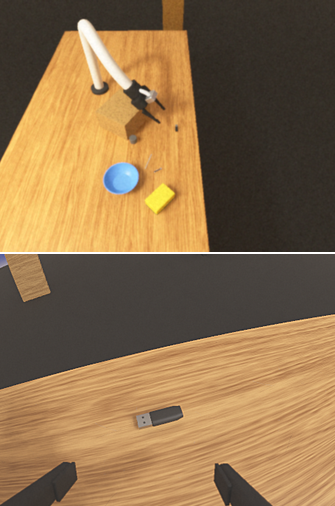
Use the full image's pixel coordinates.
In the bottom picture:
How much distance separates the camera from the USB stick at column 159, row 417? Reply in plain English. 7.3 inches or so.
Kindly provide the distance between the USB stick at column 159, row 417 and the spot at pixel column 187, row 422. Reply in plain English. approx 1.0 inches
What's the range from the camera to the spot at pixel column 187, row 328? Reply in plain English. Roughly 54.8 inches from the viewpoint.
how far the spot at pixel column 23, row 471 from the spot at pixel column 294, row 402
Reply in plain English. ~10.5 inches
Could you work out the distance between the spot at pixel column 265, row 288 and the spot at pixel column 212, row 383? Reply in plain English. Approximately 77.1 inches.
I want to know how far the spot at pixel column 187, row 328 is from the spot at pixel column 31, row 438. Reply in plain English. 51.2 inches or so.
